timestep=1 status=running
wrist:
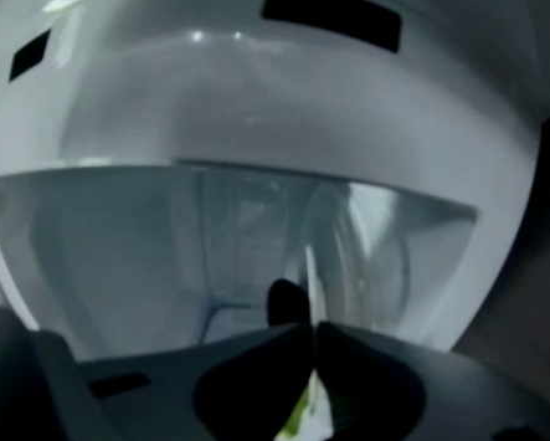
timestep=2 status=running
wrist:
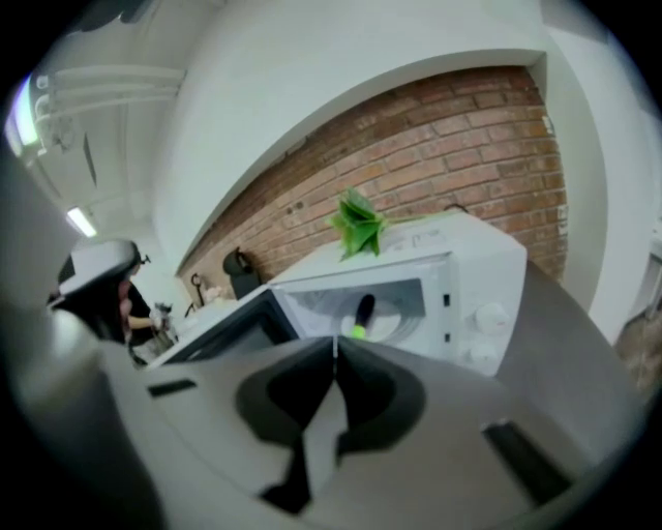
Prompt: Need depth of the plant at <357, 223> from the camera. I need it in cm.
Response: 27 cm.

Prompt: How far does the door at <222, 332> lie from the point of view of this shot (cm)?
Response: About 23 cm.

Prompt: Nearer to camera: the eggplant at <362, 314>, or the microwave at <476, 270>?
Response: Looks like the microwave.

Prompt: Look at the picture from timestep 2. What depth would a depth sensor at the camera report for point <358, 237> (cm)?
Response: Looks like 25 cm.

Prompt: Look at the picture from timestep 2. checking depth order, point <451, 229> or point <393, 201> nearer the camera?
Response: Point <451, 229> sits closer.

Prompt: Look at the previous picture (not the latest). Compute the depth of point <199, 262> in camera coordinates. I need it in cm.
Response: Around 30 cm.

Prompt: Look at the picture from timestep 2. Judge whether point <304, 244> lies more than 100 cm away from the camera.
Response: no

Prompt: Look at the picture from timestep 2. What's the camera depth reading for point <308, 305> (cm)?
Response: About 42 cm.

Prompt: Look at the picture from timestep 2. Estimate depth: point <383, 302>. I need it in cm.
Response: It's about 44 cm away.

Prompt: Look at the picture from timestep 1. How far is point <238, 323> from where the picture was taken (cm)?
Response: I'd estimate 32 cm.

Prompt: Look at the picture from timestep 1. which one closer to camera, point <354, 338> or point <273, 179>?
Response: Going with point <354, 338>.

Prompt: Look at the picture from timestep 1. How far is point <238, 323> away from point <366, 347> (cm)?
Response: Roughly 31 cm in a straight line.

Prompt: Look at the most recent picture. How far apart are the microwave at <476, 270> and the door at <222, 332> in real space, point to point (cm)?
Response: ~38 cm

